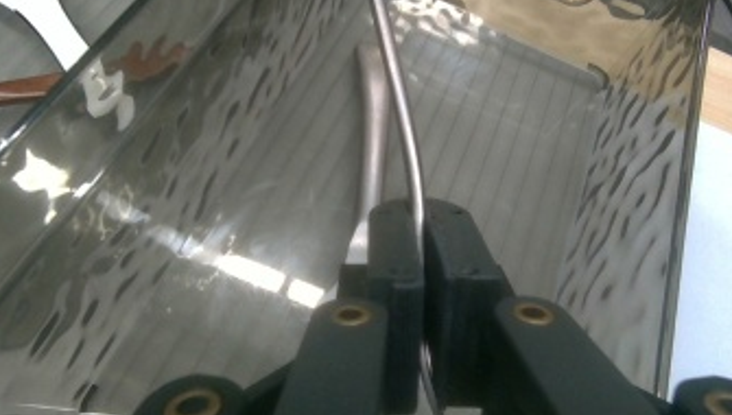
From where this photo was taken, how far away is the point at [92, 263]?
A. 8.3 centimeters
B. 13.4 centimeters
B.
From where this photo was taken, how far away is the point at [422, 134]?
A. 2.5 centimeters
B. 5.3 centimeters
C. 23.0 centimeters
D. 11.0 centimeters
C.
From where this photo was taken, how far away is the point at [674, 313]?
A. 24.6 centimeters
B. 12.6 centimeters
B.
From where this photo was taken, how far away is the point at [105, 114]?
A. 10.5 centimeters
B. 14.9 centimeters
B.
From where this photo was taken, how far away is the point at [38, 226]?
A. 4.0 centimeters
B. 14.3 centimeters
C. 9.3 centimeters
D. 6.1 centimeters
B.
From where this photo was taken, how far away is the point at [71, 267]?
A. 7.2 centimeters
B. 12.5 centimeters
B.
